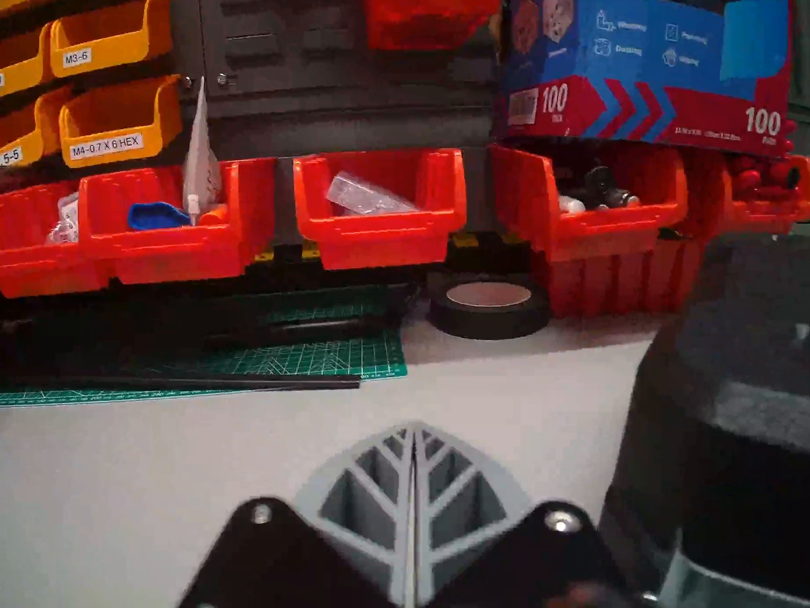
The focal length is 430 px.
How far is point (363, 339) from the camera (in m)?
0.375
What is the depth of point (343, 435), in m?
0.247
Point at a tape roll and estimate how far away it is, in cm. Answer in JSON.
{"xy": [475, 307], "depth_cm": 37.6}
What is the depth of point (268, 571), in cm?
6.6
